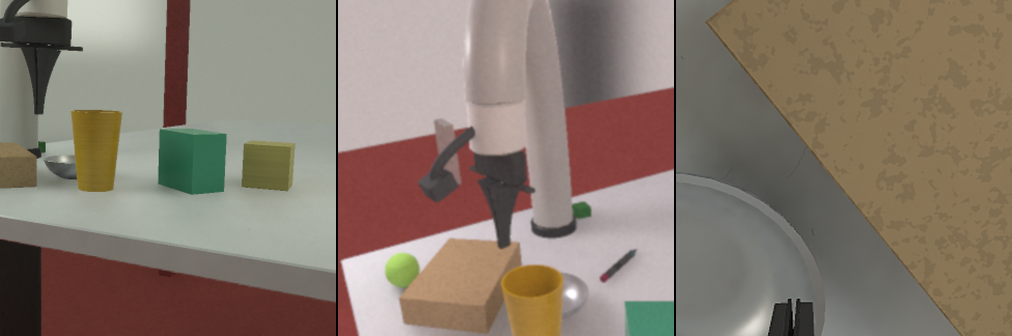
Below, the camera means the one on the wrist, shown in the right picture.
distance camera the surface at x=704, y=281 about 236 mm
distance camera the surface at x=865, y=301 about 248 mm
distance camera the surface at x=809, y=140 about 173 mm
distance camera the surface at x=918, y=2 about 160 mm
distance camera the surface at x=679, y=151 about 220 mm
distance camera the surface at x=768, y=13 about 159 mm
